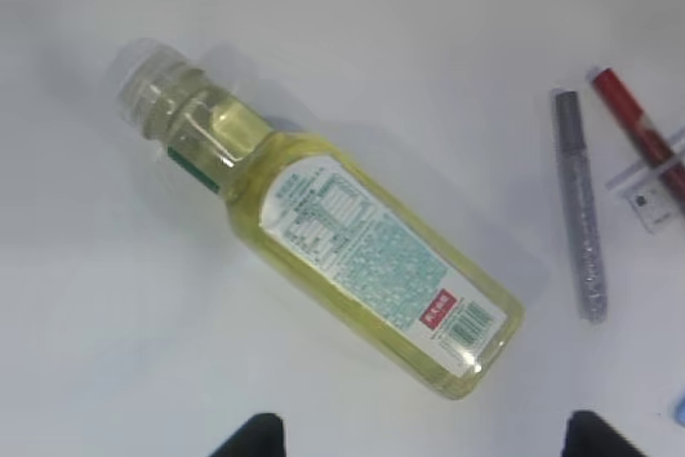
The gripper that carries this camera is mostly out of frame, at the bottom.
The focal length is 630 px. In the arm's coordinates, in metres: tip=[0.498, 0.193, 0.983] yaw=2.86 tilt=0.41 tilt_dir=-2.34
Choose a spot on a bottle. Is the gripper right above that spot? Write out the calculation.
Bottle: pixel (337, 252)
Going straight down, the gripper lands at: (336, 345)
Error right in the image: about -0.004 m
Error up in the image: about 0.047 m
Image right, in the arm's axes = (cos(yaw), sin(yaw)) = (cos(2.86), sin(2.86)) = (-0.961, 0.278)
Image up, in the arm's axes = (-sin(yaw), cos(yaw)) = (-0.278, -0.961)
Move = error right * image right + error up * image up = -0.004 * (-0.961, 0.278) + 0.047 * (-0.278, -0.961) = (-0.009, -0.046) m
Goal = tip + move = (0.498, 0.193) + (-0.009, -0.046) = (0.489, 0.147) m
Distance to move = sqrt((-0.009)^2 + (-0.046)^2) = 0.047 m
Lined up (within 0.02 m)? 0.047 >= 0.02, so no
